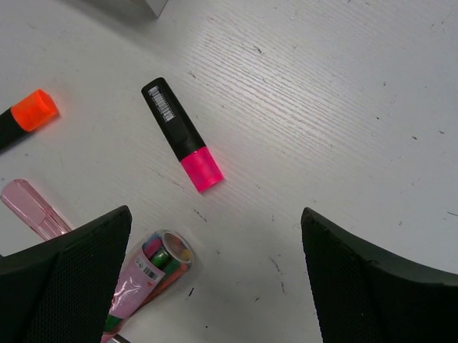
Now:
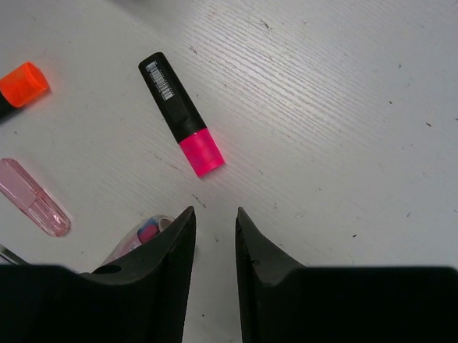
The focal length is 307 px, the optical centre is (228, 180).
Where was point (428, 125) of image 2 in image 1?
[414, 138]
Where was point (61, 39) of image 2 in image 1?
[69, 67]
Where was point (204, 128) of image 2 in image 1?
[203, 146]
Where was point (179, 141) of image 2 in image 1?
[180, 159]
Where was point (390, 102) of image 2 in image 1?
[377, 118]
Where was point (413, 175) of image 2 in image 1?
[402, 185]
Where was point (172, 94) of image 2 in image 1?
[172, 116]
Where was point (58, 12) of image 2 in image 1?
[66, 43]
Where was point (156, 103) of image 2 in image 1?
[158, 124]
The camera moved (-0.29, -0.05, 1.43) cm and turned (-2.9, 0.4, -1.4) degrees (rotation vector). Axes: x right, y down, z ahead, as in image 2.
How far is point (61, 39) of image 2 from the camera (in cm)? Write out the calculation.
Same point in image 1: (69, 67)
Lens distortion: small
With the camera's turn undone = (69, 67) rotated by (2.9, -0.4, 1.4) degrees = (66, 45)
Disparity in y = 45 − 39 = 6 px, too small to triangulate
Depth by eye ≈ 26.2 cm
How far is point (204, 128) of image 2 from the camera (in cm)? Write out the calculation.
Same point in image 1: (203, 146)
Lens distortion: small
With the camera's turn undone = (203, 146) rotated by (2.9, -0.4, 1.4) degrees = (202, 130)
Disparity in x = 202 − 204 = -2 px, too small to triangulate
Depth by eye ≈ 24.7 cm
